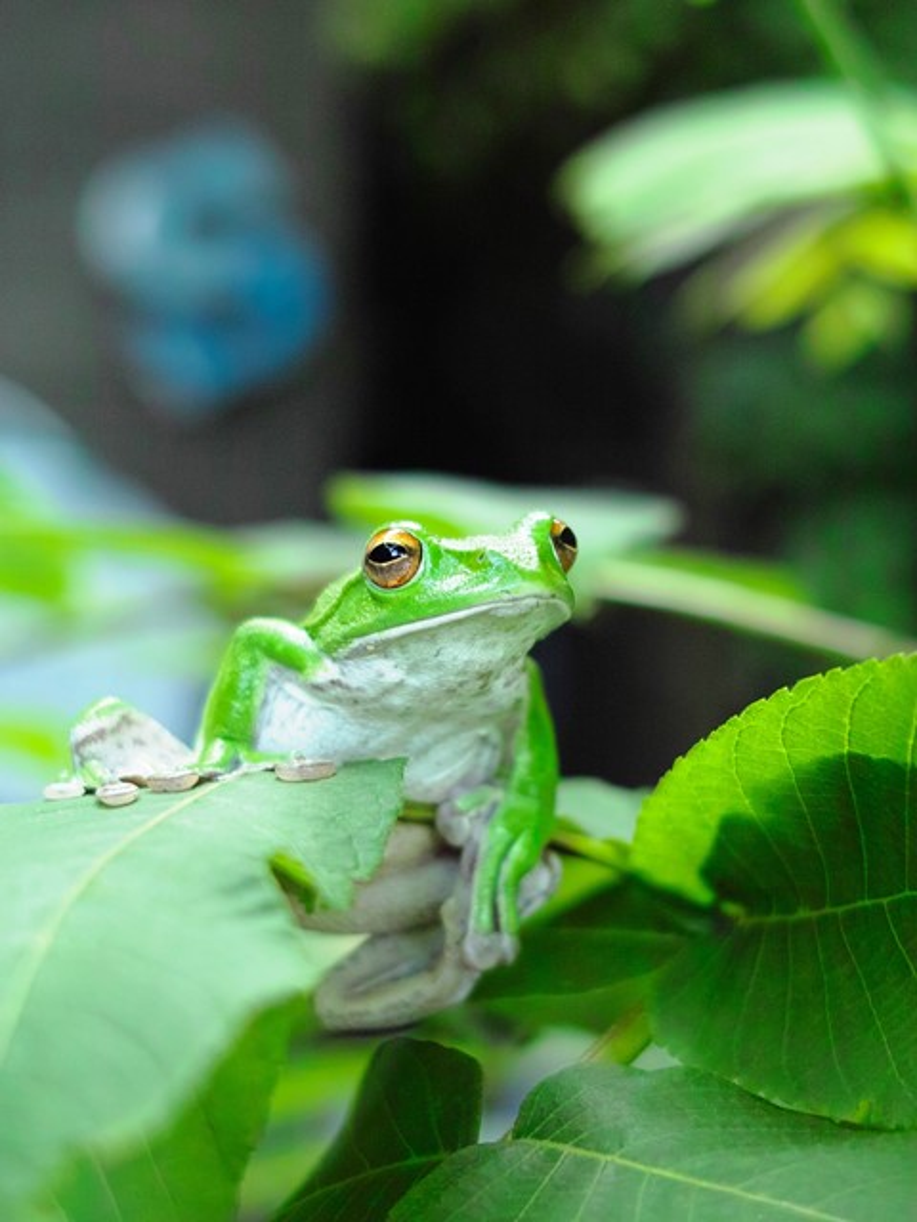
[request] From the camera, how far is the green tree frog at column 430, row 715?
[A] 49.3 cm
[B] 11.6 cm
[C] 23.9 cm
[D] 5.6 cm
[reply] [C] 23.9 cm
